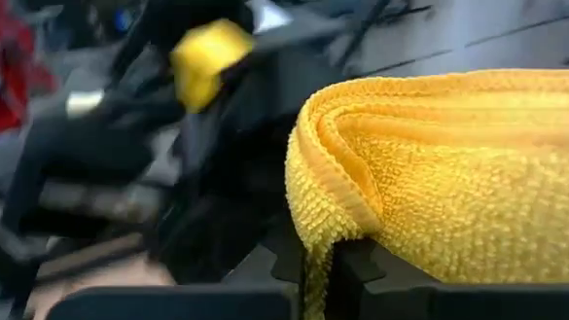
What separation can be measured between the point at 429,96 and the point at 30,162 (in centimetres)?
14.5

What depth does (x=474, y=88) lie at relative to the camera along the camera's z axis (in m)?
0.11

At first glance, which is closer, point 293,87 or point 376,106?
point 376,106

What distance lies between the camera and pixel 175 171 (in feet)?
0.44

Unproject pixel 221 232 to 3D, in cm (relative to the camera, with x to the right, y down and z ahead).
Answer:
(-2.8, 3.2, 13.7)

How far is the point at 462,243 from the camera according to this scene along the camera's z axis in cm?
7.9

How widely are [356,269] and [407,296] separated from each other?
20mm

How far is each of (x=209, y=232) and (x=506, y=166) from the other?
0.11m

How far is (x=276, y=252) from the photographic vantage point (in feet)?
0.23

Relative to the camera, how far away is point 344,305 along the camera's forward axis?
0.224ft

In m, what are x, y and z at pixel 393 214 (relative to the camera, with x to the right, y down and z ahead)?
(0.030, 0.015, 0.088)

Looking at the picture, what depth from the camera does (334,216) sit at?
0.07 metres

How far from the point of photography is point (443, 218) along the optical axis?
0.08 m

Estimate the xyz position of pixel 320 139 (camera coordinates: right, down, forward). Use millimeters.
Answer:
(10, -6, 89)

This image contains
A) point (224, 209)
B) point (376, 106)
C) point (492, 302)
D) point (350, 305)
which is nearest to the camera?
point (492, 302)

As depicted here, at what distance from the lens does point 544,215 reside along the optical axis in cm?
8.0

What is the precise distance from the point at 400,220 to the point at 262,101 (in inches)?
3.20

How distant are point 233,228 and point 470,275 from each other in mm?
92

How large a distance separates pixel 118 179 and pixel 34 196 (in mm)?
31

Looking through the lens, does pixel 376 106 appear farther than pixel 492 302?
Yes

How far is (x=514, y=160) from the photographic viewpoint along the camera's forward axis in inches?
3.51

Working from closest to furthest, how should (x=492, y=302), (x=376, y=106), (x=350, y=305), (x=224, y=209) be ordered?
1. (x=492, y=302)
2. (x=350, y=305)
3. (x=376, y=106)
4. (x=224, y=209)

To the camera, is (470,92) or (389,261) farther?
(470,92)
